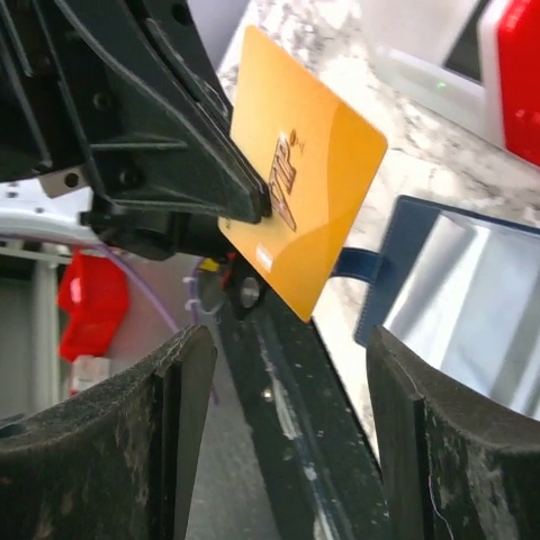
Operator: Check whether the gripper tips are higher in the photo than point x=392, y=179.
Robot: no
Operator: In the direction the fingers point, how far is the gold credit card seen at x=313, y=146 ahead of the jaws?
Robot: ~29 millimeters
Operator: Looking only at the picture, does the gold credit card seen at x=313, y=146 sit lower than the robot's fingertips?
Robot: no
